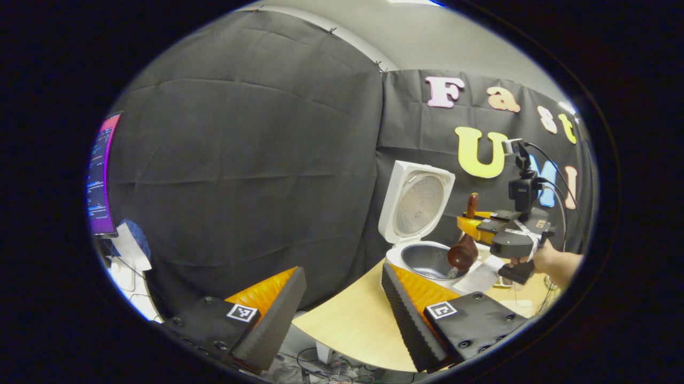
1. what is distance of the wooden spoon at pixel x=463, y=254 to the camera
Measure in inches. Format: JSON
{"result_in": 11}
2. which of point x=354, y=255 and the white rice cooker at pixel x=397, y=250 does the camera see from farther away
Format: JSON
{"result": "point x=354, y=255"}
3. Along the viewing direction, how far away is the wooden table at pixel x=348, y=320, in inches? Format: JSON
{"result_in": 11}
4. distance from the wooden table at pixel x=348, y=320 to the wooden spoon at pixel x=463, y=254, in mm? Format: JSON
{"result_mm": 306}
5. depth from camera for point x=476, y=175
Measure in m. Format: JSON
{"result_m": 0.76}
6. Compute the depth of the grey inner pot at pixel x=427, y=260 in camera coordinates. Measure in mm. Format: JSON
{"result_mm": 501}
